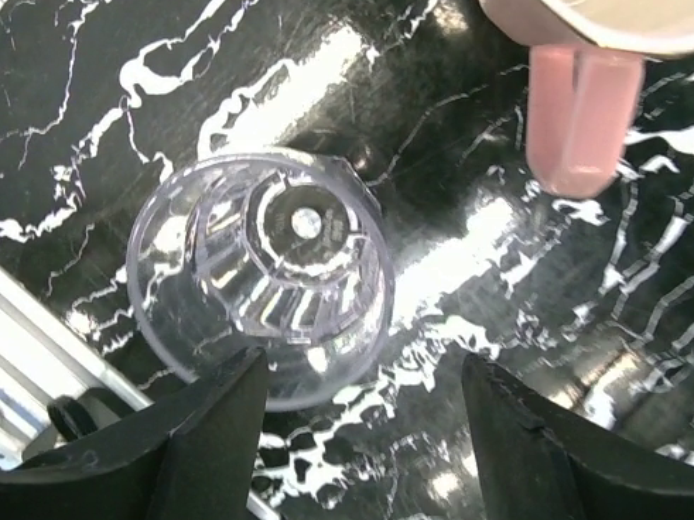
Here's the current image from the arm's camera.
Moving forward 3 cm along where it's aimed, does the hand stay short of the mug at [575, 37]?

Yes.

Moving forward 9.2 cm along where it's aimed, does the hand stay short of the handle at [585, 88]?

No.

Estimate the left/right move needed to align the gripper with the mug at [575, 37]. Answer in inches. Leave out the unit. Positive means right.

+2

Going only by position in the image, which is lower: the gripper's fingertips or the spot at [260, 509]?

The spot at [260, 509].

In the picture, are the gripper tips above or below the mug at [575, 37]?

Below.

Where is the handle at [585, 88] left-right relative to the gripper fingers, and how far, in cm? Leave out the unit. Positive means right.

+5

